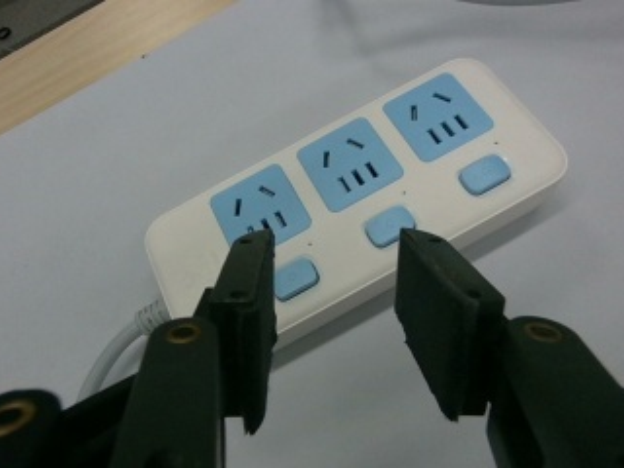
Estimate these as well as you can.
Q1. Need the camera-distance difference: pixel (x=188, y=34) minus the white power strip at (x=355, y=209).
[A] 38.2 cm [B] 18.9 cm [C] 9.4 cm [D] 77.1 cm
A1. C

Q2. Need the camera-distance difference: pixel (x=213, y=65) minus pixel (x=396, y=246).
[A] 5.5 cm [B] 3.4 cm [C] 8.7 cm
A2. C

Q3. Need the camera-distance difference: pixel (x=539, y=45) minus pixel (x=94, y=371).
[A] 8.0 cm [B] 4.7 cm [C] 2.7 cm
A3. B

Q4. Need the camera-distance difference: pixel (x=511, y=131) minus pixel (x=480, y=342).
[A] 9.9 cm [B] 14.4 cm
A4. A

Q5. Length of the straight line joining the white power strip at (x=355, y=209) and pixel (x=94, y=371)?
[A] 2.8 cm [B] 12.8 cm [C] 6.0 cm
A5. B

